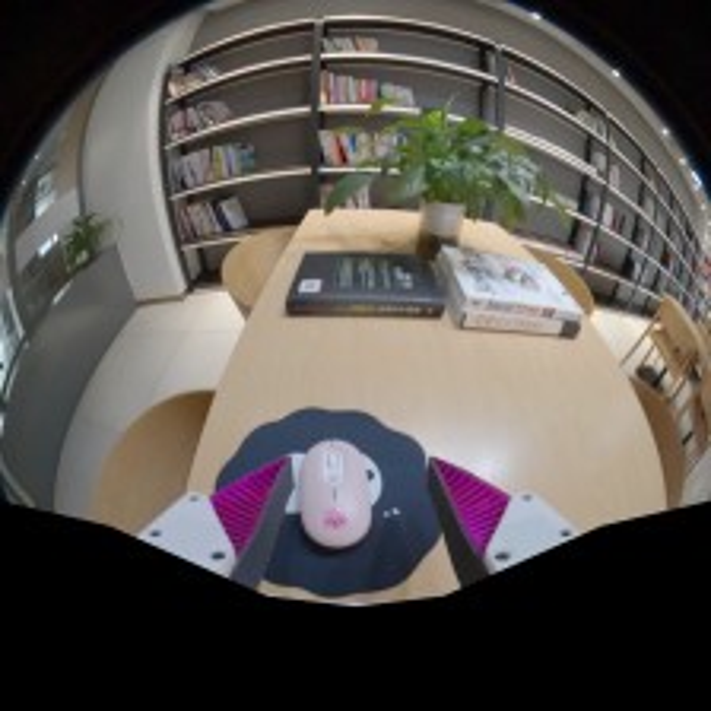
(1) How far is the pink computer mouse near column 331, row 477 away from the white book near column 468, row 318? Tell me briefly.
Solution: Around 12.3 inches, point to point.
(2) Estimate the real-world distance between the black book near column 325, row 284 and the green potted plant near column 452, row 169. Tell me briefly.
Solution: approx 11.5 inches
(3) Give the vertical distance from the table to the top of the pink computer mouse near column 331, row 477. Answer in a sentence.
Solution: Its top is 1.6 inches up.
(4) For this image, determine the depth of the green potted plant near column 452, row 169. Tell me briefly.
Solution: Approximately 14.2 inches.
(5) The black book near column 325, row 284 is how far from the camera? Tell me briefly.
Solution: Approximately 17.5 inches.
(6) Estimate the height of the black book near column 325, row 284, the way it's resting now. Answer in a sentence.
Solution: Its top is 1.2 inches up.
